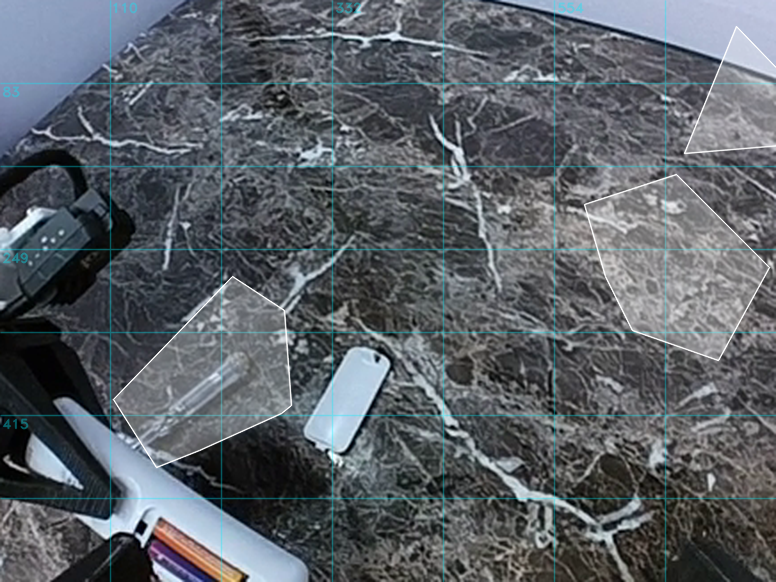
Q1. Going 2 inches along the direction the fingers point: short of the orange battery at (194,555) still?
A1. yes

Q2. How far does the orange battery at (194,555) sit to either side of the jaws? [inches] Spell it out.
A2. left by four inches

